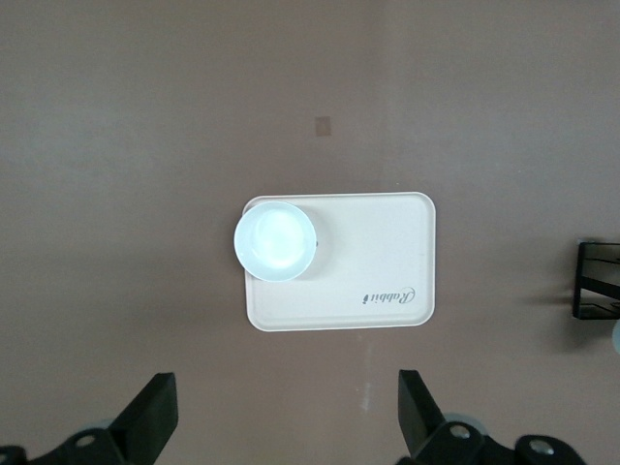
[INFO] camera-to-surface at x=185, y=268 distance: 60.1 centimeters
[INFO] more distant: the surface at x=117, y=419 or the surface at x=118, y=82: The surface at x=118, y=82
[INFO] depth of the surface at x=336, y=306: 61.5 centimeters
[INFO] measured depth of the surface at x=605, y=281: 62.0 centimeters
